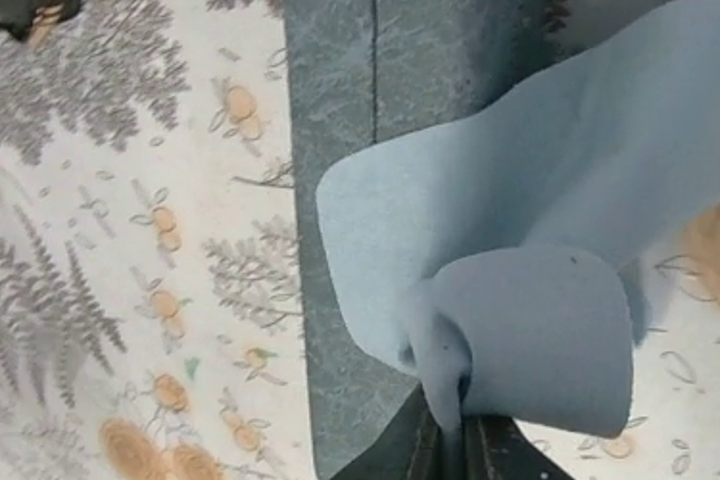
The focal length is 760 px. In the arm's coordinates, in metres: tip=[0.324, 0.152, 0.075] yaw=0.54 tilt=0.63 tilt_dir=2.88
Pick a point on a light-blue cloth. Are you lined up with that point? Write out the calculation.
Light-blue cloth: at (482, 235)
Where the gripper would land if lowered vertically: (562, 280)
Gap right in the image ≈ -0.001 m
Gap up in the image ≈ 0.028 m
Image right, in the arm's axes = (cos(yaw), sin(yaw)) = (cos(0.54), sin(0.54)) = (0.858, 0.514)
Image up, in the arm's axes = (-sin(yaw), cos(yaw)) = (-0.514, 0.858)
Move = gap right × image right + gap up × image up = -0.001 × (0.858, 0.514) + 0.028 × (-0.514, 0.858) = (-0.015, 0.024) m
New position = tip + move = (0.324, 0.152) + (-0.015, 0.024) = (0.309, 0.176) m
Length of the move = √((-0.015)² + 0.024²) = 0.028 m
Lined up (within 0.02 m)? 0.028 ≥ 0.02, so no
